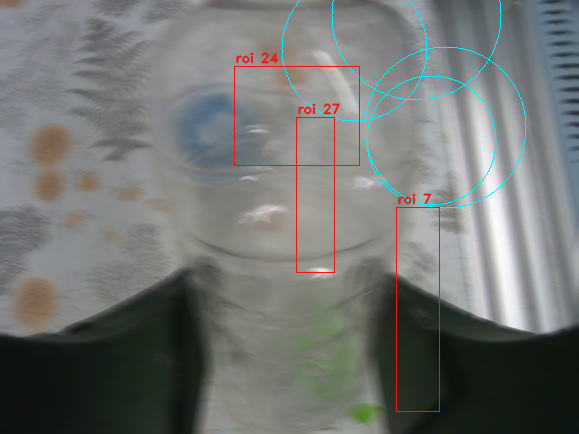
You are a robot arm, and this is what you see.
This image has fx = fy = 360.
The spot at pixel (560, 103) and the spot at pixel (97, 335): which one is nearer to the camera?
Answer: the spot at pixel (97, 335)
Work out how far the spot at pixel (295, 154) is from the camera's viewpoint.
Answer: 29.4 cm
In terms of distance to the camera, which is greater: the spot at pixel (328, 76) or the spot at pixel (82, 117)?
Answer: the spot at pixel (82, 117)
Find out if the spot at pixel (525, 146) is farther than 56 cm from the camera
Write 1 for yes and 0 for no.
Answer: 0
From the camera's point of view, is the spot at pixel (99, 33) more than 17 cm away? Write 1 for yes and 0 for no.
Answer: 1
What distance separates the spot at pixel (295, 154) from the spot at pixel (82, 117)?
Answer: 21.5 cm
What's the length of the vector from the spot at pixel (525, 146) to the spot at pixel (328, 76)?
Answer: 18.2 cm
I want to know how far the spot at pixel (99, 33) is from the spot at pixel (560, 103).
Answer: 44.2 cm
